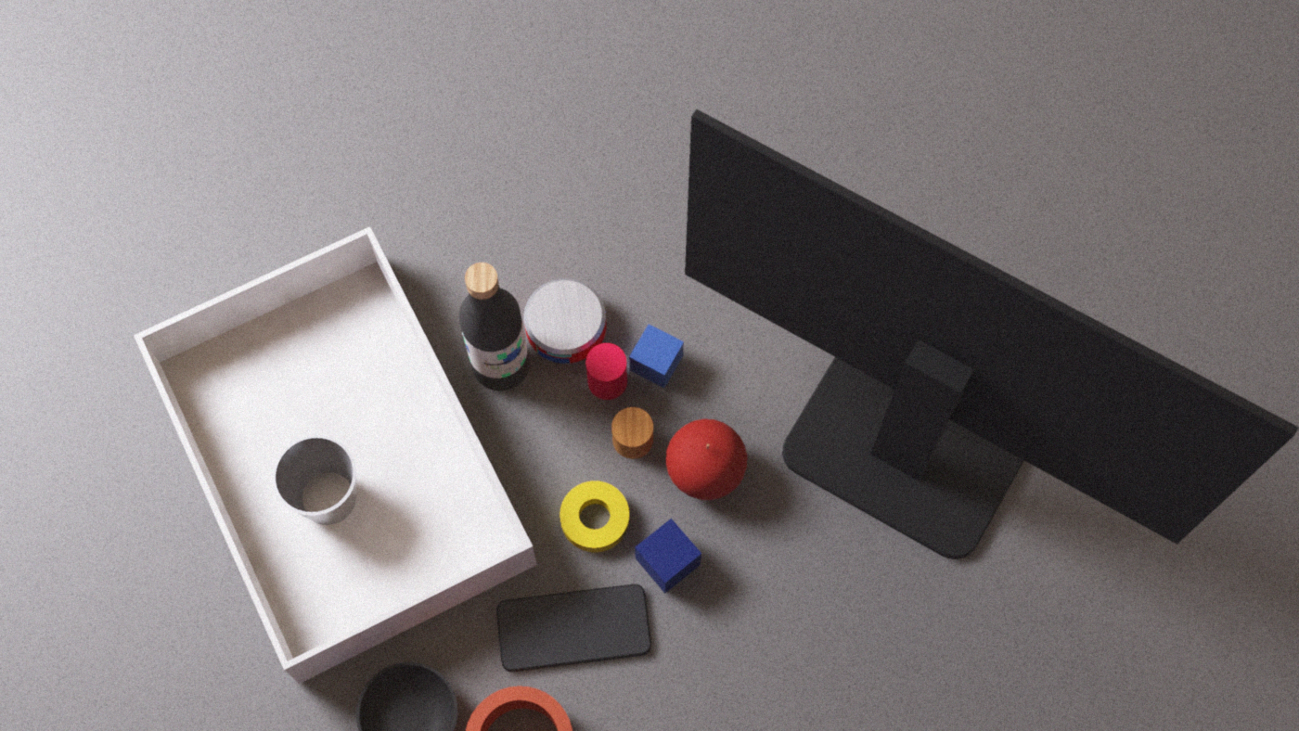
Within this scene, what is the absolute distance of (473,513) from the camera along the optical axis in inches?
71.80

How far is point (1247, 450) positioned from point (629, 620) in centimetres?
63.3

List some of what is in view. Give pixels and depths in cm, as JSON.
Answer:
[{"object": "phone", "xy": [573, 628], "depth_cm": 177.7}, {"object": "bottle", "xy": [493, 330], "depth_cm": 172.9}]

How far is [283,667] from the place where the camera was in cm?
169.8

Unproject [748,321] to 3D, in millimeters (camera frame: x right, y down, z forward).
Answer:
(104, -46, 1898)

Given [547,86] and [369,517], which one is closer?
[369,517]

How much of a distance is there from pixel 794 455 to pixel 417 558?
1.298ft

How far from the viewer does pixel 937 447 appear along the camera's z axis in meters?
1.839

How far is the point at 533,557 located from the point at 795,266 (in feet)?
1.335

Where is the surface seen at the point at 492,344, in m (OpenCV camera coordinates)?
(-0.152, -0.020, 1.746)

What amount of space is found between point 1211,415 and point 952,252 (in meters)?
0.239

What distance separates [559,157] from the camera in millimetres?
1965

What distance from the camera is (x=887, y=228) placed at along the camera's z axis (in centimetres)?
144.2

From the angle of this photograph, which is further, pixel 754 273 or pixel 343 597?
pixel 343 597

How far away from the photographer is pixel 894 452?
179.2 centimetres

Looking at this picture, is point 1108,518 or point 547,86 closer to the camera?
point 1108,518

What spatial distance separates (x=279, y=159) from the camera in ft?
6.448

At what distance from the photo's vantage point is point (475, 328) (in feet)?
5.677
